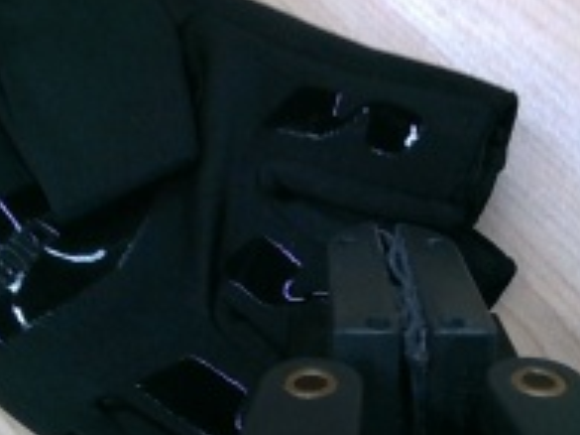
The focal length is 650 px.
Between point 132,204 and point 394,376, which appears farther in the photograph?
point 132,204

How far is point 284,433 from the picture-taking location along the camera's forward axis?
6.2 centimetres

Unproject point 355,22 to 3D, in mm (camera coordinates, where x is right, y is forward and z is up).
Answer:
(15, 145, 44)

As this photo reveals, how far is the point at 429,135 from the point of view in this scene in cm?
11.1

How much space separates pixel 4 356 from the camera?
0.12m

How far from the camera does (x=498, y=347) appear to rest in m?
0.08

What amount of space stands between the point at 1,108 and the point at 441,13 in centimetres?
9.4

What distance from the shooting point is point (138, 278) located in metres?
0.12

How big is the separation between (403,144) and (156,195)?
0.152 ft

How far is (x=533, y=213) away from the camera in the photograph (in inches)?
4.95

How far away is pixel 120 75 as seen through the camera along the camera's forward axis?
0.429 ft

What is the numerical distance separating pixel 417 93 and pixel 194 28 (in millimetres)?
50

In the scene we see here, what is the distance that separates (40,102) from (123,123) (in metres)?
0.02

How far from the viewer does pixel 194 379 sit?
10.7 cm

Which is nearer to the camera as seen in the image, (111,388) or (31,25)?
(111,388)

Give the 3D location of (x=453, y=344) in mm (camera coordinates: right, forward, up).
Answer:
(20, 75, -15)

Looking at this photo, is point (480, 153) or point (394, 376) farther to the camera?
point (480, 153)

